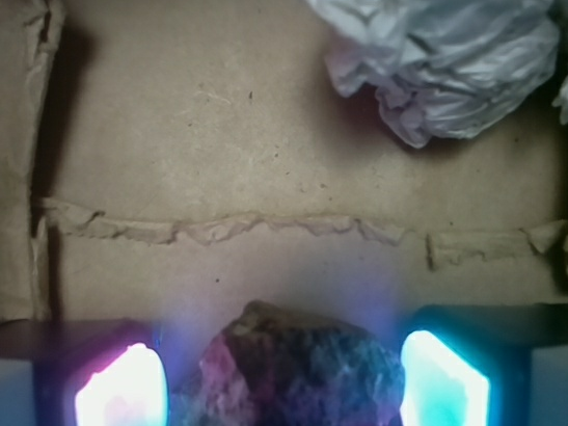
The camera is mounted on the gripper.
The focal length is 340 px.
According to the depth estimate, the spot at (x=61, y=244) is 2.5 inches from the camera.
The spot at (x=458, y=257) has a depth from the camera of 2.6 inches.
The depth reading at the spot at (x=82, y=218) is 2.5 inches.
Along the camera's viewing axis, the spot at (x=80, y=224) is 2.5 inches out.
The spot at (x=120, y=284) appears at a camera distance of 2.5 inches.
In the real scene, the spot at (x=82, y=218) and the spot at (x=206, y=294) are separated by 1.1 inches, point to point.
